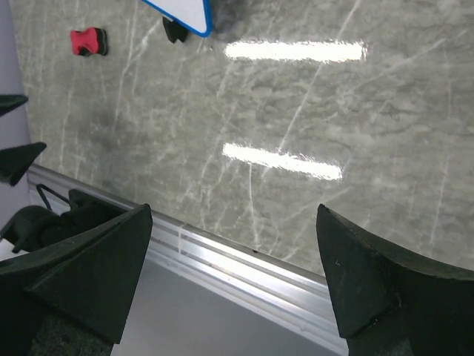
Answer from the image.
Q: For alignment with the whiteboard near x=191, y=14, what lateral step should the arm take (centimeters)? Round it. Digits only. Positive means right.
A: -6
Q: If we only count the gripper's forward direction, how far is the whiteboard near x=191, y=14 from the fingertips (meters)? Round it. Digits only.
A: 0.27
